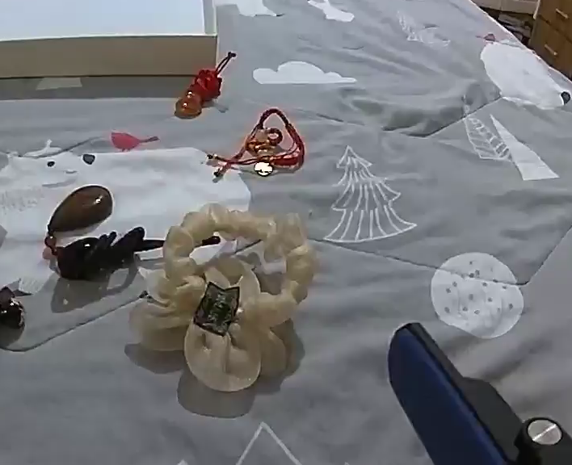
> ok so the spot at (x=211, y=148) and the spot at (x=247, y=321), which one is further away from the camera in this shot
spot at (x=211, y=148)
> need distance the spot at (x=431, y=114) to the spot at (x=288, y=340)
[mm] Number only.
224
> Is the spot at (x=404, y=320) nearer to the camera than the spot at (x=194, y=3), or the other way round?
spot at (x=404, y=320)
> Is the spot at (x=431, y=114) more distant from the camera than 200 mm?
Yes.
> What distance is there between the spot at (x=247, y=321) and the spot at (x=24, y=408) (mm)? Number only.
98
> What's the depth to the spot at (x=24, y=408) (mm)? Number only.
170
